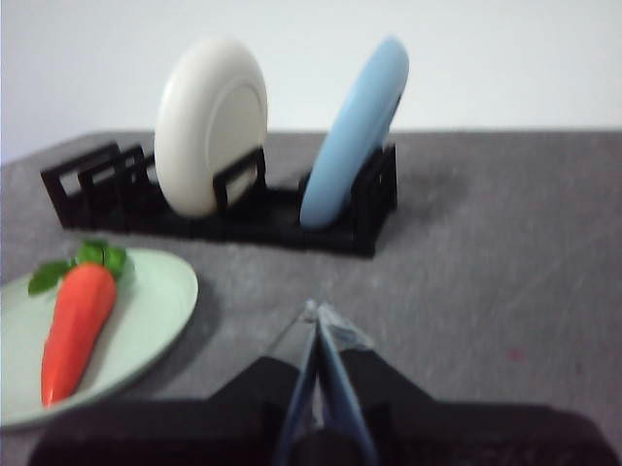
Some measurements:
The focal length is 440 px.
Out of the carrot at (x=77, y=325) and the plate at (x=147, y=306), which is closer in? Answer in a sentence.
The carrot is closer.
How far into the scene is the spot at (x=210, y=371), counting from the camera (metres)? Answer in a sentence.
The depth is 0.309 m.
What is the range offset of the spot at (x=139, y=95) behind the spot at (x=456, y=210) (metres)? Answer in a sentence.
Depth difference is 0.430 m.
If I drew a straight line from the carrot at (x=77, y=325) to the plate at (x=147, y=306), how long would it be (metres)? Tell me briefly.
0.066 m
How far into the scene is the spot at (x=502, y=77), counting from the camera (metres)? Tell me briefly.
Roughly 0.681 m from the viewpoint.
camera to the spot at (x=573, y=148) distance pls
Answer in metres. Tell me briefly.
0.606 m.
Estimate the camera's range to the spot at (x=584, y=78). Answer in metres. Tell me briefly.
About 0.646 m from the camera.
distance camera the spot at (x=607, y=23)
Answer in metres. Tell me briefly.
0.608 m.
